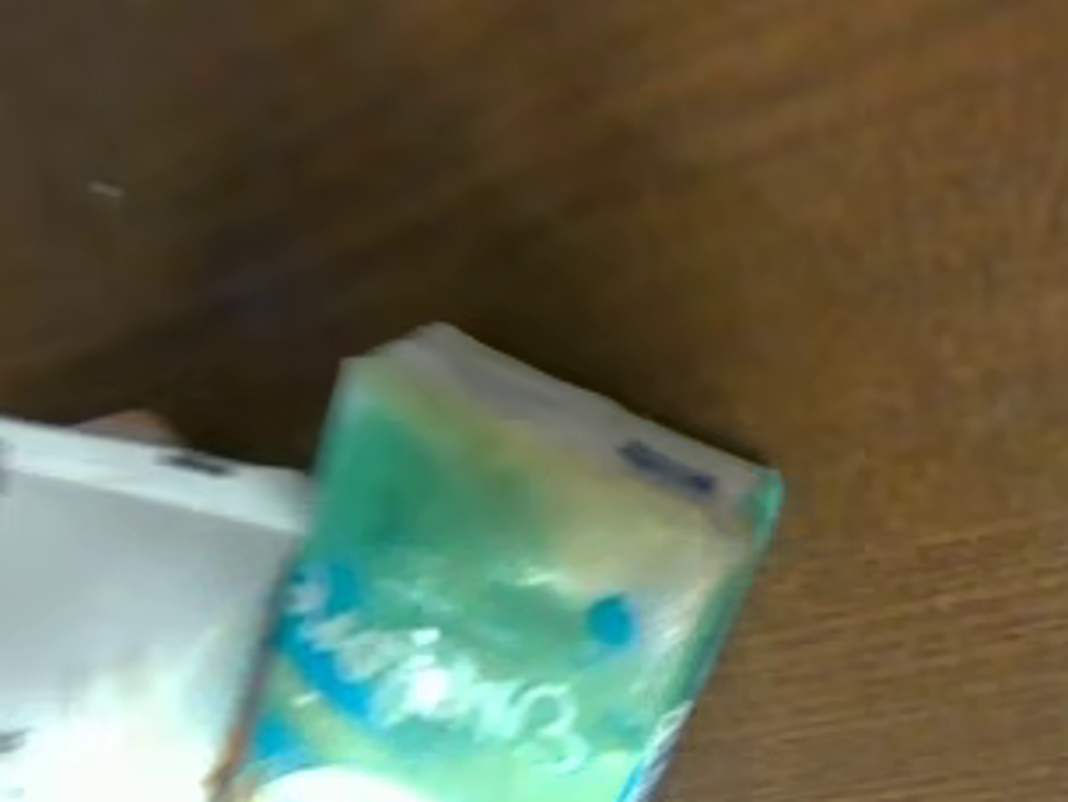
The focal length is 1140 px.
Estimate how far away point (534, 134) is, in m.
0.150
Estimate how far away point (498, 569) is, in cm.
12.8
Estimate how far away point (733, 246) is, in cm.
14.5
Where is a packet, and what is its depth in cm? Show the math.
Position in the image: (519, 579)
Edge pixels: (291, 575), (671, 745)
Size in the image = sqrt((671 - 291)^2 + (745 - 575)^2) = 416 px
True size: about 5.1 cm
Depth = focal length * true size / size in the image = 1140 * 5.1 / 416 = 14.0 cm
